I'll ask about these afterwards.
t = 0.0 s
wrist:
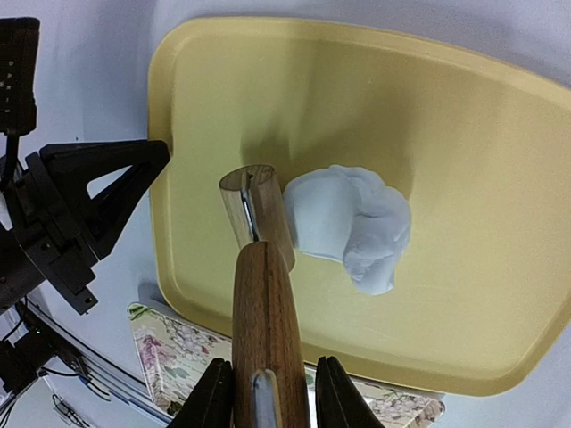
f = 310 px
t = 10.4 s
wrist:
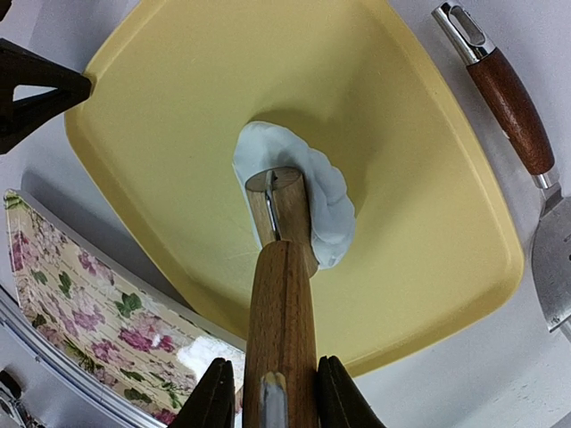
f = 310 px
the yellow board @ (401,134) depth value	6 inches
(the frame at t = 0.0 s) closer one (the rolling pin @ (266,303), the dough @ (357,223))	the rolling pin
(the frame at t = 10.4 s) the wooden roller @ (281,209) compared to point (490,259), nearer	the wooden roller @ (281,209)
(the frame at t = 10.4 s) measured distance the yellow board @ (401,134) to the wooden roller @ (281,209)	3 inches
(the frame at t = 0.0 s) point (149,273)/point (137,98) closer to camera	point (137,98)
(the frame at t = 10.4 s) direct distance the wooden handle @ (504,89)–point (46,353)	22 inches
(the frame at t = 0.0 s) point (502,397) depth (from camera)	7 inches
